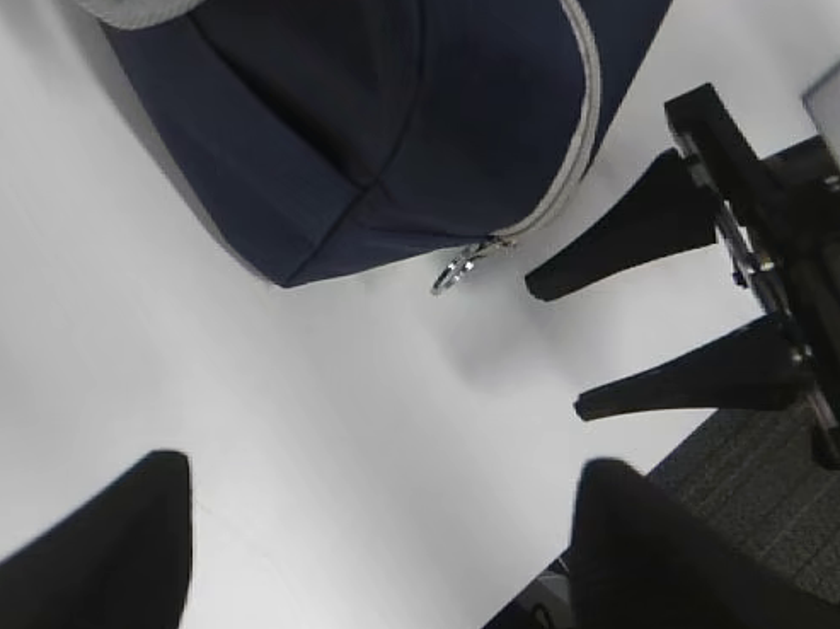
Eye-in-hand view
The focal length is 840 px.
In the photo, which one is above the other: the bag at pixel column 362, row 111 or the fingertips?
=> The bag at pixel column 362, row 111.
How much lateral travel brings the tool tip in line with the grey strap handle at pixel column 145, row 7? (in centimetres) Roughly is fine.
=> 7 cm to the left.
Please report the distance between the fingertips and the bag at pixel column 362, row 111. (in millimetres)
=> 134 mm.
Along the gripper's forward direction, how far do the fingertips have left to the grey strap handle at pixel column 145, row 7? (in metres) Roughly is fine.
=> 0.15 m.
